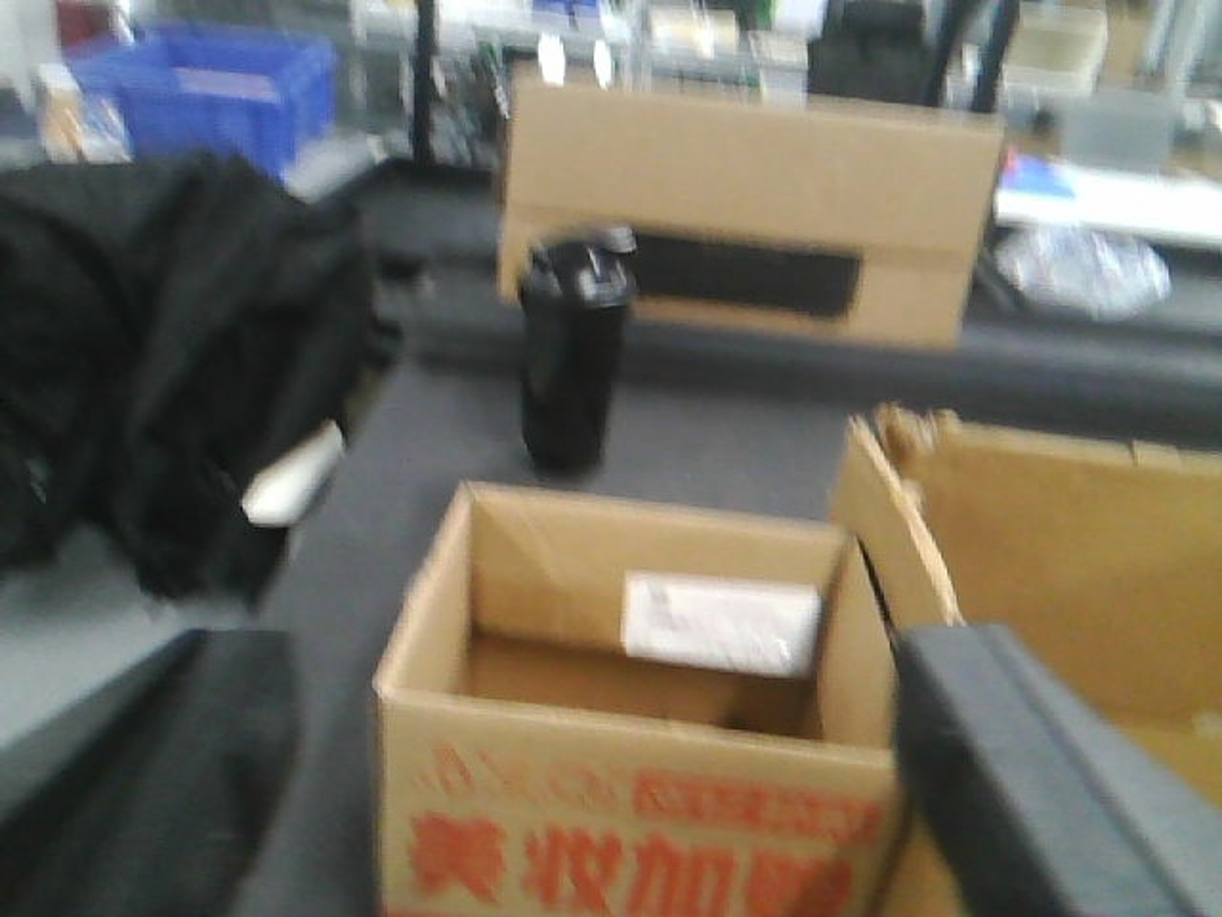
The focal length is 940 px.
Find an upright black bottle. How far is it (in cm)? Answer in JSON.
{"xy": [575, 352], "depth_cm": 66.7}
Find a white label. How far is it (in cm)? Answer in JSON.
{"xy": [722, 619], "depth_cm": 49.3}
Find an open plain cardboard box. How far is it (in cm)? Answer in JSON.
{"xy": [1089, 556], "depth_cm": 51.5}
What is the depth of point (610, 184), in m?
0.884
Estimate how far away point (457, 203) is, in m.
1.450
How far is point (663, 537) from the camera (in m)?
0.473
